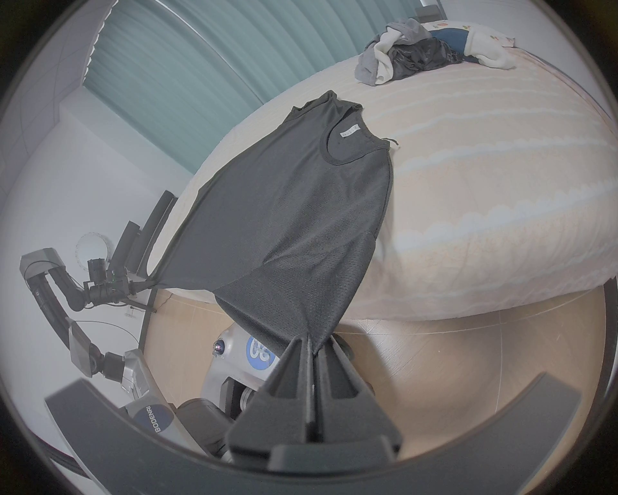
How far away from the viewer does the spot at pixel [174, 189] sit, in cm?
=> 190.9 cm.
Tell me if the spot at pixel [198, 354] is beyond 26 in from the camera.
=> Yes.
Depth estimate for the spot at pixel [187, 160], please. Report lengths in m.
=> 1.897 m.
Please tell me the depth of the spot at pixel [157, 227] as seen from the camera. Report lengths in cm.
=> 169.8 cm.
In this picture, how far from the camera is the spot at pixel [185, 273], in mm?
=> 299 mm.
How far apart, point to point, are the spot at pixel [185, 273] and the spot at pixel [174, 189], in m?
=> 2.479 m.
